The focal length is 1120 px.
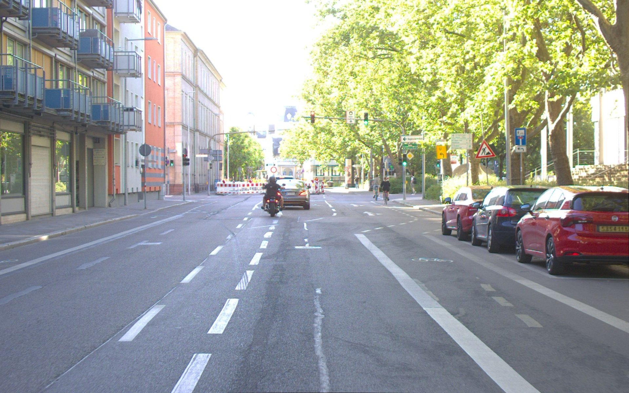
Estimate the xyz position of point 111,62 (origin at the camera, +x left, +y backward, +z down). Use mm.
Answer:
(8407, -47017, -5397)

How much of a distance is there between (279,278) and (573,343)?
7.25 metres

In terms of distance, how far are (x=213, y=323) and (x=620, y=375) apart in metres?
4.52

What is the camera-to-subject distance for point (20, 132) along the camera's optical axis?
36.1 m

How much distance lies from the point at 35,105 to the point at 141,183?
29383 millimetres

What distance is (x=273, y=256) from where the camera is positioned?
22.0m

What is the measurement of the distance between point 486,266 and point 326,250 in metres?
4.64

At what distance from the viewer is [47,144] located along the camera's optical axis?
40081 mm

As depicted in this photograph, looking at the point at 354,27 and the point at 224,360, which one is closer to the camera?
the point at 224,360

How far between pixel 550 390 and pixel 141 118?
4849 centimetres

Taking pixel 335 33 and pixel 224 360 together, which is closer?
pixel 224 360

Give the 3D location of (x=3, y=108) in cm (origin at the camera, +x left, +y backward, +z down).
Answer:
(922, -3354, -248)

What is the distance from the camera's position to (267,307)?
13.6 meters

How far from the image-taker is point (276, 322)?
12.1 metres

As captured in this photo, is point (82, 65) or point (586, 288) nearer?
point (586, 288)

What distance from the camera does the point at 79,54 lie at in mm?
46081

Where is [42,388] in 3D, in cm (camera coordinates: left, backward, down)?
(199, -826, 143)

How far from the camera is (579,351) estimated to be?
10.4 meters

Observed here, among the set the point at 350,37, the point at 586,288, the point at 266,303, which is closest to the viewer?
the point at 266,303

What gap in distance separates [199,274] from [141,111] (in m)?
38.4

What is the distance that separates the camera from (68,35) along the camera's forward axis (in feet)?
128

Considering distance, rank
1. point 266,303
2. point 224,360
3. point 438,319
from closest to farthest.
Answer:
point 224,360 → point 438,319 → point 266,303

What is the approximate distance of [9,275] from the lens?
62.0ft
